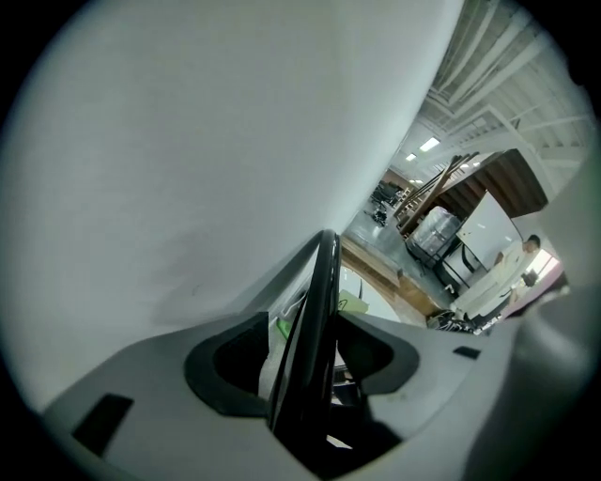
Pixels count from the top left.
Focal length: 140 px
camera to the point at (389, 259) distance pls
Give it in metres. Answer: About 1.90 m from the camera.
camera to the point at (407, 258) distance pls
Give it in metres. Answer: About 2.23 m from the camera.
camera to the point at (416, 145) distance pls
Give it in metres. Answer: About 3.29 m from the camera.
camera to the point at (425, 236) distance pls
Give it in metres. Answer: About 2.27 m from the camera.
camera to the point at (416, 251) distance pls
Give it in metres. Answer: About 2.39 m from the camera.
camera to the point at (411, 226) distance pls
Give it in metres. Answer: About 3.11 m from the camera.
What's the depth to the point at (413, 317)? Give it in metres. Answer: Looks like 1.58 m.
